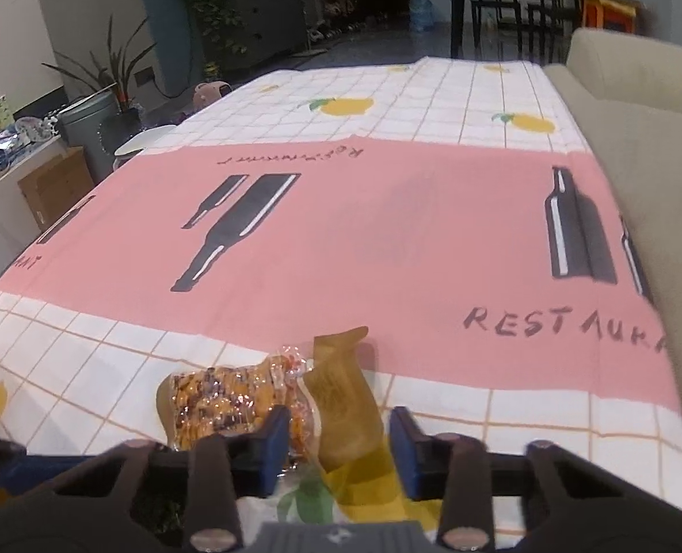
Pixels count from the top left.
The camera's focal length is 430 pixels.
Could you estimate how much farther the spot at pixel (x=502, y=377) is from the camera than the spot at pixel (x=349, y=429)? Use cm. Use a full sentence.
From the viewpoint, the spot at pixel (x=502, y=377) is farther than the spot at pixel (x=349, y=429) by approximately 3.8 centimetres.
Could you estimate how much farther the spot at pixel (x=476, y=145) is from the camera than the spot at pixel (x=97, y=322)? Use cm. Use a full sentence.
From the viewpoint, the spot at pixel (x=476, y=145) is farther than the spot at pixel (x=97, y=322) by approximately 13.5 centimetres.
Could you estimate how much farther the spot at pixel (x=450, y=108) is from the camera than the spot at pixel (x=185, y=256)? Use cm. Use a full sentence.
From the viewpoint, the spot at pixel (x=450, y=108) is farther than the spot at pixel (x=185, y=256) by approximately 18.7 centimetres.
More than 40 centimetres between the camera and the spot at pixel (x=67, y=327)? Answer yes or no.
No.
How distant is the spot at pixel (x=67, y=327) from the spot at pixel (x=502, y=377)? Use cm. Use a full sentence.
From the spot at pixel (x=502, y=377) to the spot at pixel (x=67, y=327) it is 29.4 centimetres.
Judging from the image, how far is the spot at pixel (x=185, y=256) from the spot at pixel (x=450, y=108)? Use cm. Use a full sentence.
The estimated distance from the spot at pixel (x=450, y=108) to the spot at pixel (x=185, y=256) is 37.6 centimetres.
